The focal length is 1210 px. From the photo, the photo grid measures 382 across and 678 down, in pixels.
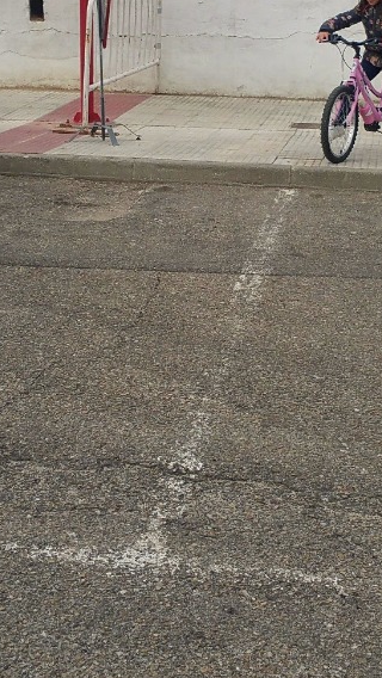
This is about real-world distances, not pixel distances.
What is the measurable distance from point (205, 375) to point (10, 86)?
8801mm

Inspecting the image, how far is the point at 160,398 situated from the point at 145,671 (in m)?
1.91

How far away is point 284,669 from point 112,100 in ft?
33.1

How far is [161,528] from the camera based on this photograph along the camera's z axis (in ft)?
12.2

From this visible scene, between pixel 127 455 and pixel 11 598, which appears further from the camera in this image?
pixel 127 455

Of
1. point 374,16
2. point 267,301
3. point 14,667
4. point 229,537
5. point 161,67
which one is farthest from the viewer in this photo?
point 161,67

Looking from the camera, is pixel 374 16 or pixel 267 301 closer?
pixel 267 301

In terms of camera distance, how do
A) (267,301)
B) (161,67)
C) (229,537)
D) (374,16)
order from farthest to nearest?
(161,67) > (374,16) > (267,301) > (229,537)

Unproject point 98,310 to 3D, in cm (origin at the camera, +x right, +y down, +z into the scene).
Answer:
(-45, -14, 596)

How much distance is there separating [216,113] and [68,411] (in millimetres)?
7522

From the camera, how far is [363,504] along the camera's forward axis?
390 cm

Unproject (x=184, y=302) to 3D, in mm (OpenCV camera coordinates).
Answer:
(-33, -185, 6129)

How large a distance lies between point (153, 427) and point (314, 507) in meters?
0.87

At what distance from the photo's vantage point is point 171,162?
929cm

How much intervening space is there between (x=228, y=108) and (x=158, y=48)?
1.19 meters

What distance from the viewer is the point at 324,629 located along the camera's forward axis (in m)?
3.19

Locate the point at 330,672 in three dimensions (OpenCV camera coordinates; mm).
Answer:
(339, 809, 3001)

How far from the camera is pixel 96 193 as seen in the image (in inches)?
348

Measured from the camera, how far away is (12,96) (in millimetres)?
12752

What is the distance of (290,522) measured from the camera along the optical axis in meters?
3.77

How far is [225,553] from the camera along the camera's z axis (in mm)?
3572

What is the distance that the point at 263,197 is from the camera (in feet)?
28.6
